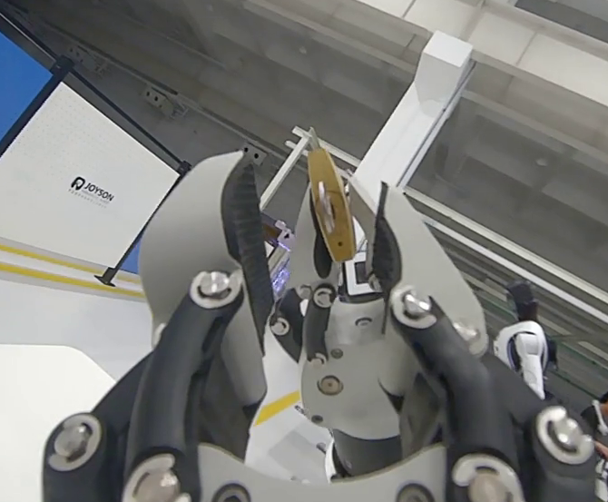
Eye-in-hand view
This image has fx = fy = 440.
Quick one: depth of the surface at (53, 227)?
Approximately 2.85 m.
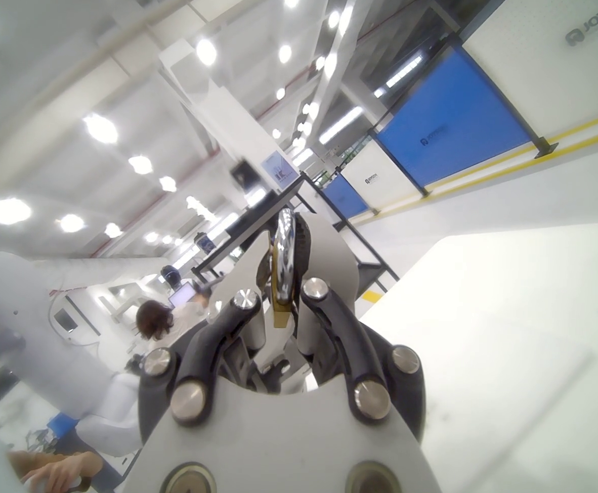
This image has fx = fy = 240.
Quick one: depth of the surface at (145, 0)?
Approximately 2.05 m.
